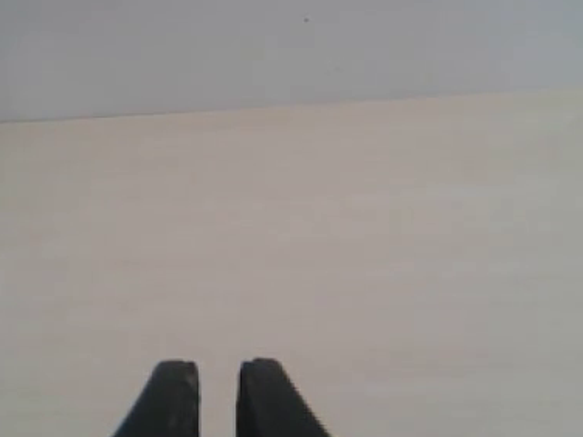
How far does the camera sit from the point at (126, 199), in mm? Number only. 559
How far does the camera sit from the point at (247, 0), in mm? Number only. 618
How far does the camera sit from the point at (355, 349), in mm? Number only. 430
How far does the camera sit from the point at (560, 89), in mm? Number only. 720
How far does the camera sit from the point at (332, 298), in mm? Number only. 467
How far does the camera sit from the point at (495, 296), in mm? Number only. 472
